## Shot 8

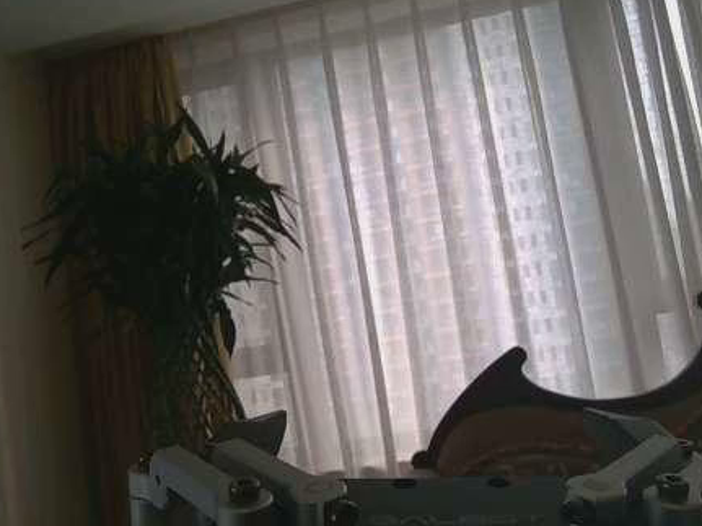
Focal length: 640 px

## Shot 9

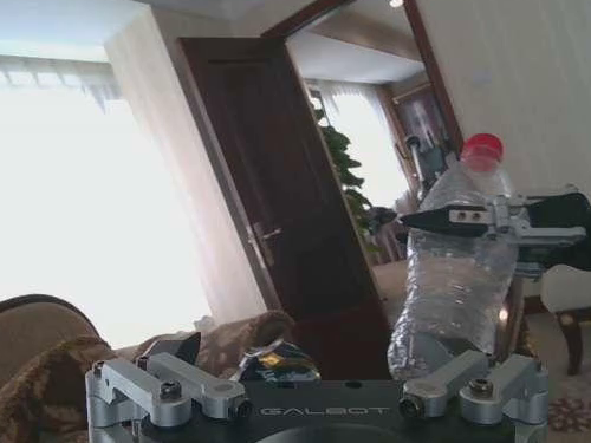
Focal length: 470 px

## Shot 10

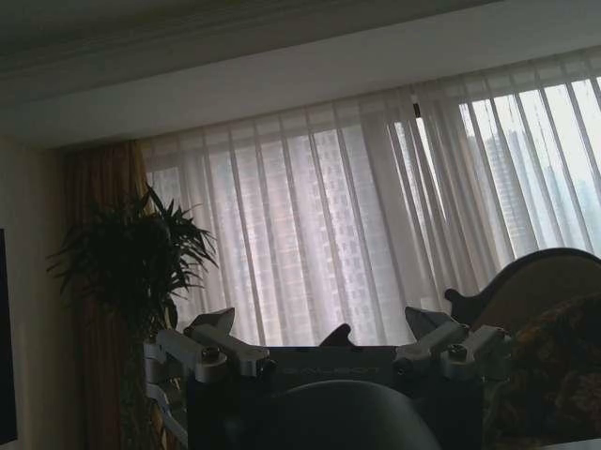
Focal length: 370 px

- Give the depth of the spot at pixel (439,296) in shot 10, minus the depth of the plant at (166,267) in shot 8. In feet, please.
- 1.7 feet.
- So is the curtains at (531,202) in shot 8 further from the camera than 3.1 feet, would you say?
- Yes.
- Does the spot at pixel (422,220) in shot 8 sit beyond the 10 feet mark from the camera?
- No.
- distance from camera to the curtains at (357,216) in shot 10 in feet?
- 8.0 feet.
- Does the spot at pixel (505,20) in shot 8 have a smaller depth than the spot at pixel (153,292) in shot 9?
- Yes.
